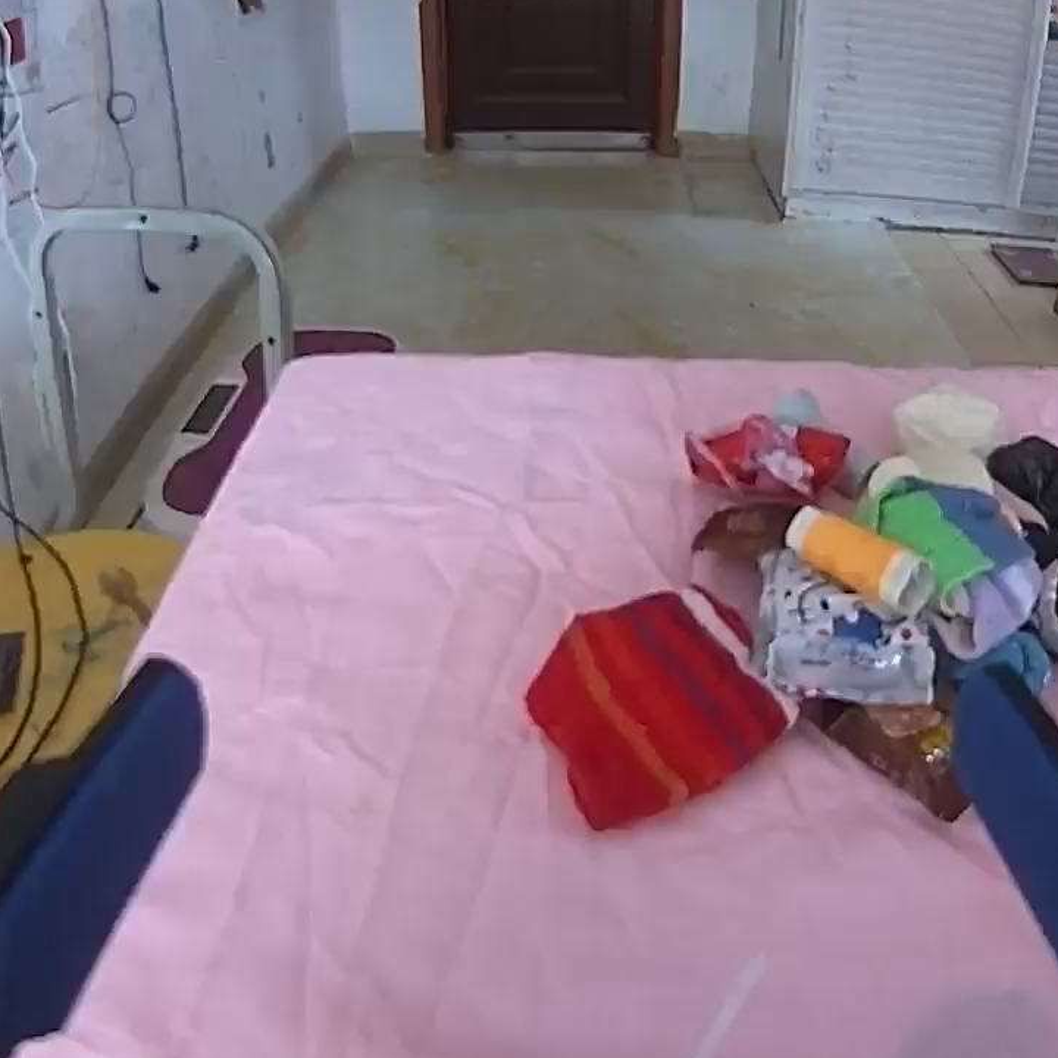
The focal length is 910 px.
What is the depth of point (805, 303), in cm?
217.1
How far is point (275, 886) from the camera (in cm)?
21.8
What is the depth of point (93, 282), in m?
1.453
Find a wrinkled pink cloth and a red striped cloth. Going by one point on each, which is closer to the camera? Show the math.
Wrinkled pink cloth: pixel (410, 1035), depth ~ 18.4 cm
Red striped cloth: pixel (647, 697), depth ~ 25.8 cm
Comparison: 18.4 < 25.8
Closer: wrinkled pink cloth
